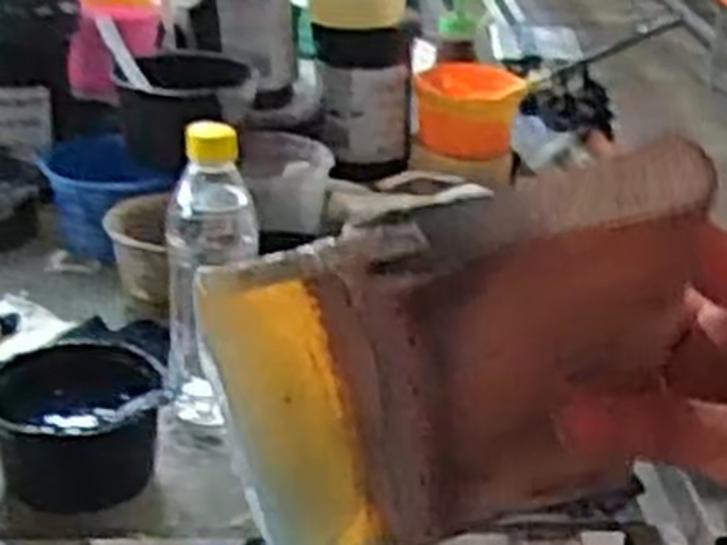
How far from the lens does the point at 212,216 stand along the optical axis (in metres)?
0.808

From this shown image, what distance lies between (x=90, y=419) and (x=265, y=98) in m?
0.484

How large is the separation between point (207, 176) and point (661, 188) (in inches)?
22.31

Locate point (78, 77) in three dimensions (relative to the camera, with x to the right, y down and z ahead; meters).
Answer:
(-0.279, -0.192, 1.246)

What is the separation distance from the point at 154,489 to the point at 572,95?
735 millimetres

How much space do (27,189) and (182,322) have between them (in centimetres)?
29.1

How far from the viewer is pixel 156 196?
1024 millimetres

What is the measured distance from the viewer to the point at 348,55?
123.6 centimetres

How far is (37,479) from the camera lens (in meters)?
0.775

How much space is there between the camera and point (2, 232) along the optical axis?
110.9 cm

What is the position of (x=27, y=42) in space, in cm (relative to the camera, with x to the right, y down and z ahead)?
(-29.1, -19.9, 110.3)

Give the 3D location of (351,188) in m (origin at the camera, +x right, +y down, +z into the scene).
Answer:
(-0.011, -0.080, 1.181)

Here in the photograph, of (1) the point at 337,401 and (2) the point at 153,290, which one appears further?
(2) the point at 153,290

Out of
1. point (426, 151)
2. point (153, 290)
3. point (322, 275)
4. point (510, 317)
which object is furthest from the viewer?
point (426, 151)

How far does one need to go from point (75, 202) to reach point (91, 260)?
0.184 ft

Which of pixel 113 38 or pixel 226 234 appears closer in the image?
pixel 226 234

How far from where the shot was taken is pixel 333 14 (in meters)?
1.234

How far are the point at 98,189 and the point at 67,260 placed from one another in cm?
7.3

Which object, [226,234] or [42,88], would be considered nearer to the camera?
[226,234]

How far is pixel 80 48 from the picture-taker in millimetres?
1254

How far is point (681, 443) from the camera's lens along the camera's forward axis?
35.5cm

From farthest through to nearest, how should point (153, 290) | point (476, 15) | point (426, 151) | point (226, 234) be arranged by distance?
point (476, 15)
point (426, 151)
point (153, 290)
point (226, 234)

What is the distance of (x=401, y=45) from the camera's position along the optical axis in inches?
47.93
